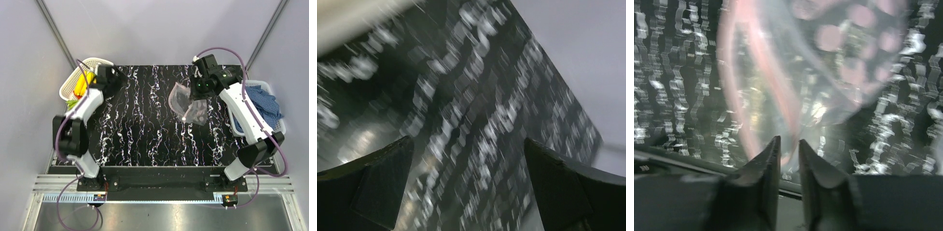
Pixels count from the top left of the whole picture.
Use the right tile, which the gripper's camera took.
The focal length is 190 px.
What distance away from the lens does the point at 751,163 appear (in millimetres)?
94

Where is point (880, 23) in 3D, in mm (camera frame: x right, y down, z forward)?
(158, -165, 329)

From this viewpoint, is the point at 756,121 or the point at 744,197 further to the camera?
the point at 756,121

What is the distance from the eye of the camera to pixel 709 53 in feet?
1.319

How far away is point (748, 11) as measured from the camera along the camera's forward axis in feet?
1.191

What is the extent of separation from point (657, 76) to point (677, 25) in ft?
0.434

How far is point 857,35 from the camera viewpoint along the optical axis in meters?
0.341

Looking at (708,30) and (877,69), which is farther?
(708,30)

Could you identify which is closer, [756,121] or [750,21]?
[750,21]

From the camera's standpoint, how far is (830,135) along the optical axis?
40.6 centimetres

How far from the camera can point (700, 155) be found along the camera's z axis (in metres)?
0.488

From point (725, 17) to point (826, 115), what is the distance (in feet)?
0.935

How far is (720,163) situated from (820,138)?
0.868 feet

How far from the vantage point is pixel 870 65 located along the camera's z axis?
0.351m

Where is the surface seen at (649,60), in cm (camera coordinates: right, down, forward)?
(-32.7, -13.2, 43.4)

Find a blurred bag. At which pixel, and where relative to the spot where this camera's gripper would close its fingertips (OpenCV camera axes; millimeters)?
(826, 62), offset (72, -126, 215)

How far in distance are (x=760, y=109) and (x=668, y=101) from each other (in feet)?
0.775

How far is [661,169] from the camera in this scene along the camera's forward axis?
0.522 metres
